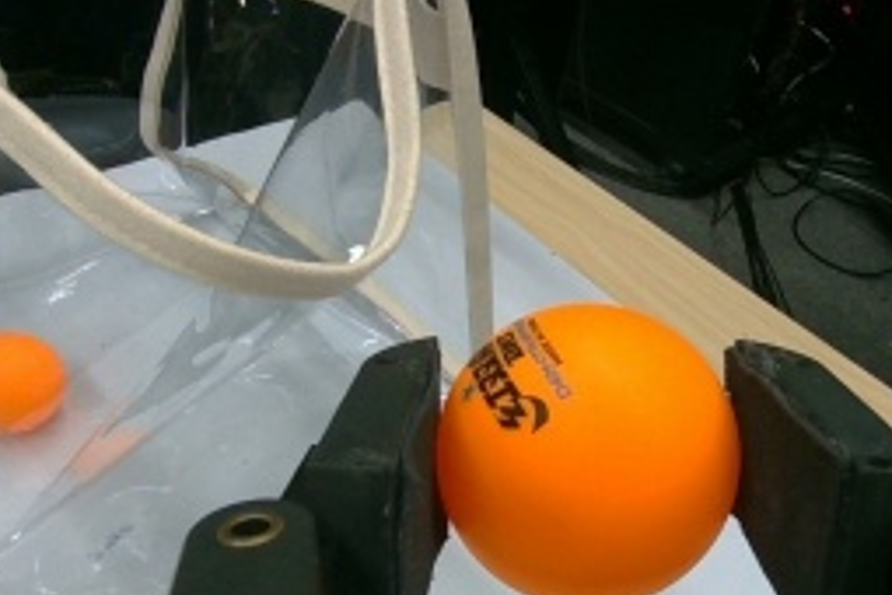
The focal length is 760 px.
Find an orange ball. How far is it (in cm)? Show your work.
Position in the image: (15, 369)
Edges: (13, 334), (13, 432)
Apparent size = 432 − 334 = 98 px
Physical size ≈ 3.9 cm
Depth = focal length × physical size ÷ apparent size = 760 × 3.9 ÷ 98 = 30.2 cm
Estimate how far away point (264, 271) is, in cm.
14.7
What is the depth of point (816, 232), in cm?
161.3
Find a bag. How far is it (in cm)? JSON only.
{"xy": [183, 264], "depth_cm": 14.4}
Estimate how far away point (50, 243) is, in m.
0.390
